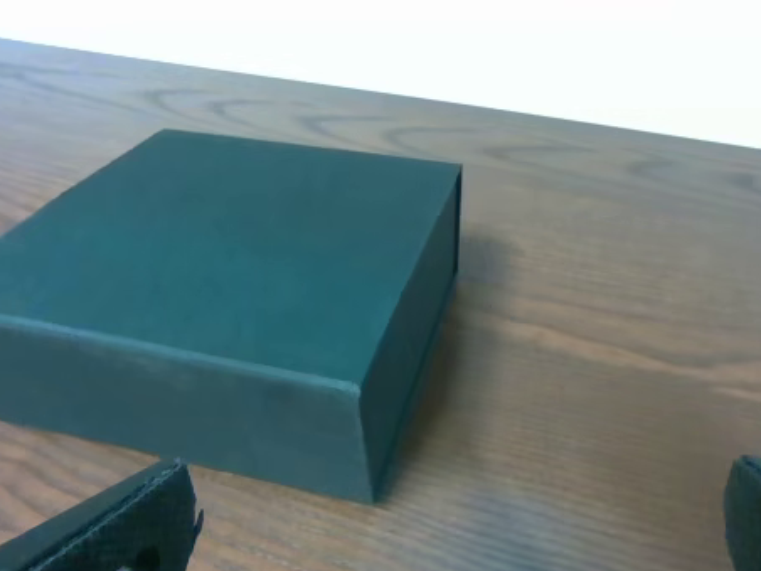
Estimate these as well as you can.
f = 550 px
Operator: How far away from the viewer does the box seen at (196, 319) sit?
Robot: 21.7 cm
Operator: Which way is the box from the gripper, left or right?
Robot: left
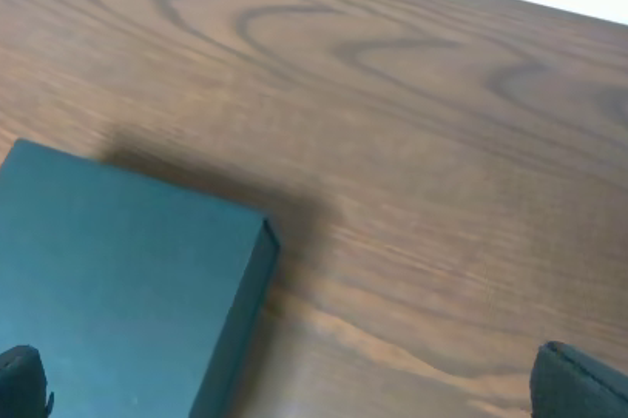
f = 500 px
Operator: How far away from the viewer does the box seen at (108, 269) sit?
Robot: 32.4 cm
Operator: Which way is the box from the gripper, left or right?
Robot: left
